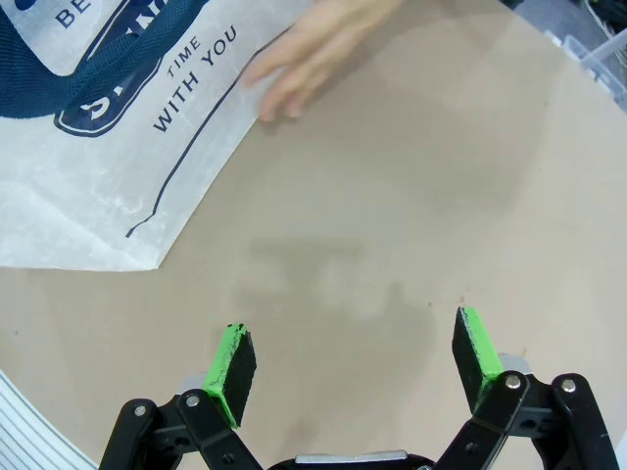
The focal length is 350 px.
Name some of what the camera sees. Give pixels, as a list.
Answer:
- bag (109, 166)

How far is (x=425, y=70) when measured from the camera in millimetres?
270

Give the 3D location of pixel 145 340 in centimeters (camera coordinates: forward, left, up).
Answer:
(23.7, 12.5, -7.3)

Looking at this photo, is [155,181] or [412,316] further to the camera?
[412,316]

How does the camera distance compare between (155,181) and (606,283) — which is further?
(606,283)

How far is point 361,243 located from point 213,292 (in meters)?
0.111

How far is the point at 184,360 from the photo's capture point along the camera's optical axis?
0.779 ft

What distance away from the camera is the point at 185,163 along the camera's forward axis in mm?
211

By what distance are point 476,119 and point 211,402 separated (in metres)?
0.285

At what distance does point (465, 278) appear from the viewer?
0.833ft

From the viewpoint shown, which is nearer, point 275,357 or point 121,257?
point 121,257

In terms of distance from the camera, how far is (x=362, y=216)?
0.254 meters

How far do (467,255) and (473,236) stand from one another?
1.6 cm

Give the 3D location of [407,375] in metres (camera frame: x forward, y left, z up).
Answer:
(0.245, -0.069, -0.099)

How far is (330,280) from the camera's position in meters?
0.249

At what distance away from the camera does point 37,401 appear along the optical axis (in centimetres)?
22.5

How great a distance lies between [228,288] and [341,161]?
123mm

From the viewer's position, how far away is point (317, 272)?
0.816 feet
